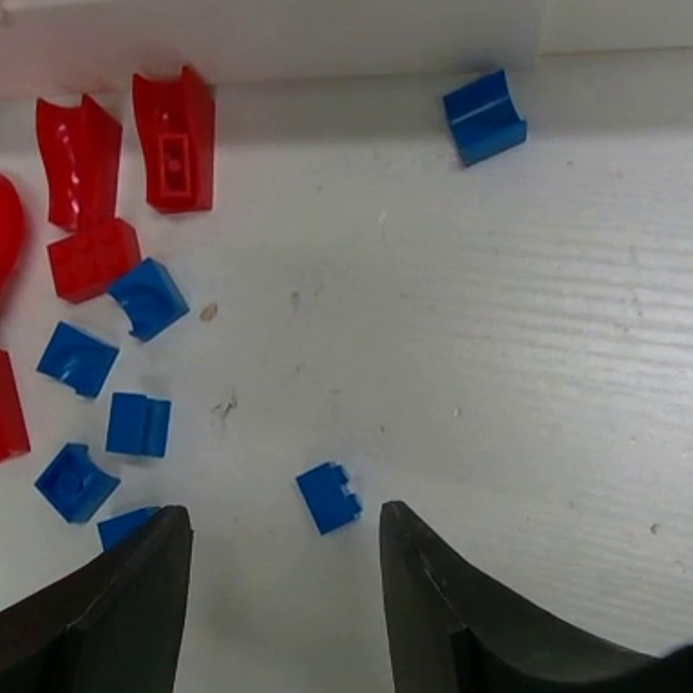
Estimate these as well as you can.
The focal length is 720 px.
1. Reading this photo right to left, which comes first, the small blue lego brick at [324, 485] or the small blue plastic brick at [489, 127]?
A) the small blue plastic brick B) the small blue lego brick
A
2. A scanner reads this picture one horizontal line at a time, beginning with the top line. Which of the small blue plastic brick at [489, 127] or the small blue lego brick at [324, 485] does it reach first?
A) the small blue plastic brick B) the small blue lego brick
A
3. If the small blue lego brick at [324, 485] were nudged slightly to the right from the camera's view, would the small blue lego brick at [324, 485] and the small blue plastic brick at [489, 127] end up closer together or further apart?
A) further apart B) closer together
B
